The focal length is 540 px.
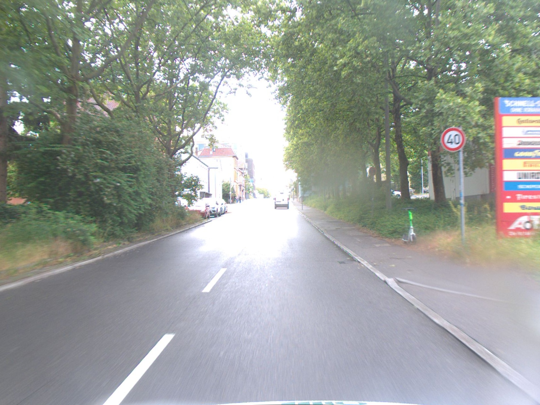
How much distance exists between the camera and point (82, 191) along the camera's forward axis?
16.1 meters

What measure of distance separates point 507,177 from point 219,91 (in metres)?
26.2

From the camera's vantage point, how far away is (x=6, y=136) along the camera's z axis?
29.0m

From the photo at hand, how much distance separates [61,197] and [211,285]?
8.21 m

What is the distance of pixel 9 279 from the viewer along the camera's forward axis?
32.0 ft

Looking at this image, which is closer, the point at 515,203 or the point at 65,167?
the point at 515,203

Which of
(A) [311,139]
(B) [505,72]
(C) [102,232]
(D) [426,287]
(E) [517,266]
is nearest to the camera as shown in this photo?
(D) [426,287]

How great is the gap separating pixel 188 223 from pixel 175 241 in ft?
32.1

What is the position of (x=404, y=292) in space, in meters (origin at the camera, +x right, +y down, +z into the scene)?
(2.22, 1.43, 8.94)

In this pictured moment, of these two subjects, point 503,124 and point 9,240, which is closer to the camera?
point 9,240

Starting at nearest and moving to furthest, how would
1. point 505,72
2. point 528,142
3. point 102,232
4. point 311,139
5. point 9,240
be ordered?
point 9,240 → point 528,142 → point 102,232 → point 505,72 → point 311,139

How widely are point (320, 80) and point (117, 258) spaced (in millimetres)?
12115

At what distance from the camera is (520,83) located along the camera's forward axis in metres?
17.6

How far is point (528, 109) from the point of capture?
44.5 ft

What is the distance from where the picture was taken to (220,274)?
1131cm

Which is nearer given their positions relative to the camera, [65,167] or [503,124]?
[503,124]

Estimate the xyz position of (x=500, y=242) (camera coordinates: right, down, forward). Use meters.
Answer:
(5.22, 0.87, 12.13)

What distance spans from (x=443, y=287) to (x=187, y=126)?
2662 cm

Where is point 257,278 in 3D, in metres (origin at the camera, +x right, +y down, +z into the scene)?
(-0.26, 1.42, 10.78)

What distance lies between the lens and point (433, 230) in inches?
733

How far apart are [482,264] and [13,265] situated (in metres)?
9.46

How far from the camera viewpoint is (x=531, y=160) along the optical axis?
1358 cm

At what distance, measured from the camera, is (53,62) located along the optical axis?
1470cm
